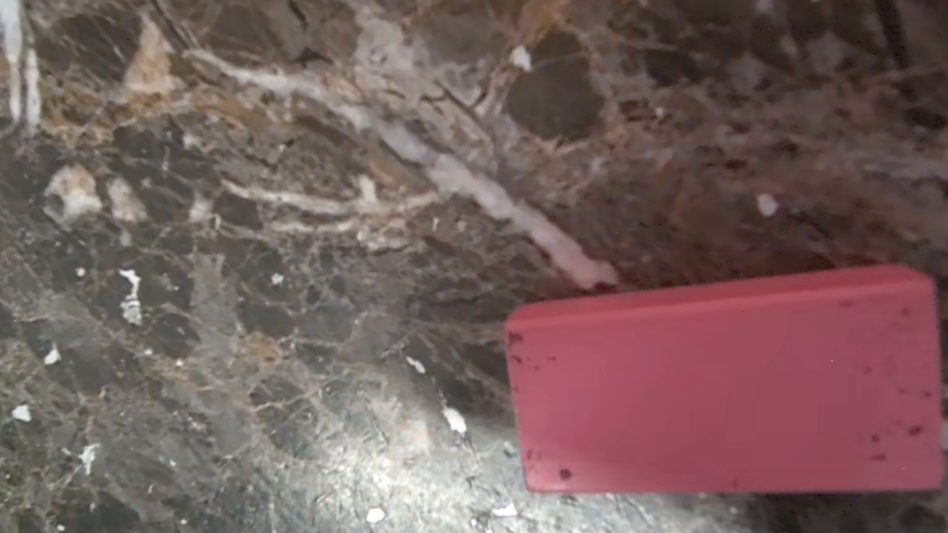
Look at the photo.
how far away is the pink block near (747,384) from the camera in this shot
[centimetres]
The pink block near (747,384) sits about 9.5 cm away.
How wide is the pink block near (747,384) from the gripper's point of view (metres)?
About 0.030 m, judging by the image.
